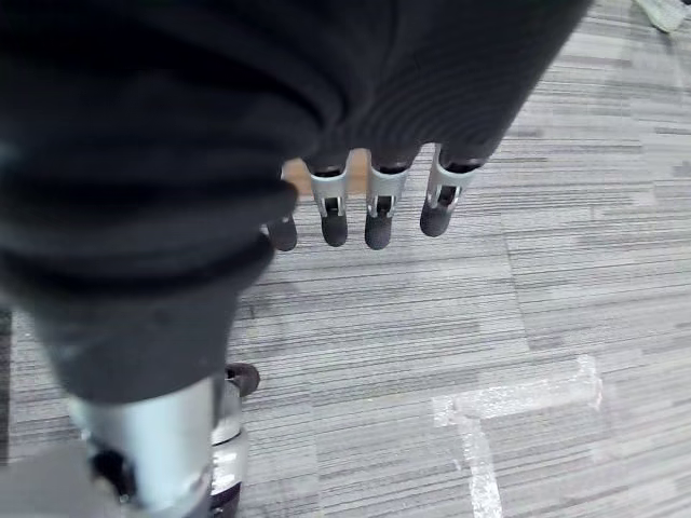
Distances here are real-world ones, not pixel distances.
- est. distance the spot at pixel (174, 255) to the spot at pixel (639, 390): 97 centimeters
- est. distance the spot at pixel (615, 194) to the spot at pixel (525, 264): 32 centimeters
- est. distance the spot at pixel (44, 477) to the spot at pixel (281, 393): 43 centimeters
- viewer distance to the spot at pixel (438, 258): 71 centimeters
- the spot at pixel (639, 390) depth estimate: 71 centimeters
